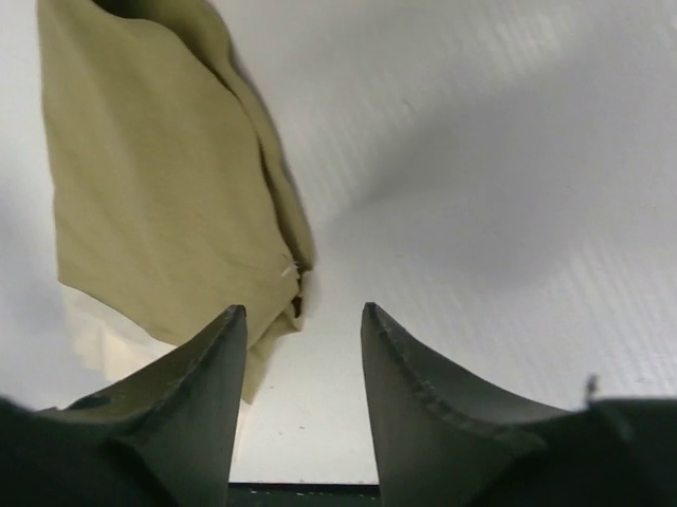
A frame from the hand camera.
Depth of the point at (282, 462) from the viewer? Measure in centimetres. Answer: That's 27.6 cm.
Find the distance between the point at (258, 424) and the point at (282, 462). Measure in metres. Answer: approx 0.030 m
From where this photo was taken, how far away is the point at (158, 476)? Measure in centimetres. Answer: Close to 6.1 cm.
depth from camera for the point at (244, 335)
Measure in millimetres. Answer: Its depth is about 140 mm.
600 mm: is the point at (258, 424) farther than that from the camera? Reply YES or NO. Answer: NO
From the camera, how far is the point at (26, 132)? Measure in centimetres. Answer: 25.4 cm.
